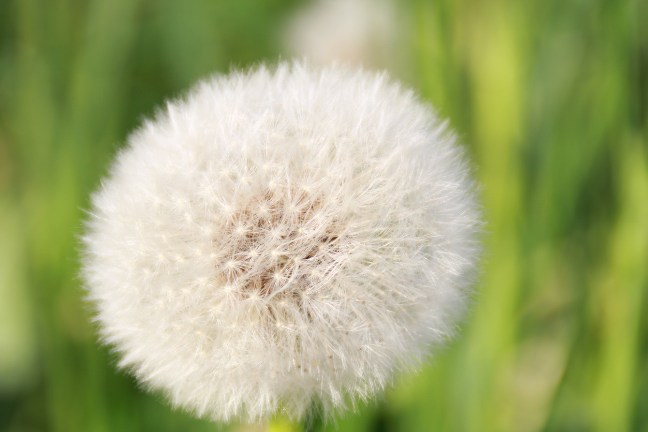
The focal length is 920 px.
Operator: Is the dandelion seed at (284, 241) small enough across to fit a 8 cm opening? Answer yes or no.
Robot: yes
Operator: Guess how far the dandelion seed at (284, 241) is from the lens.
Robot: 10.3 cm
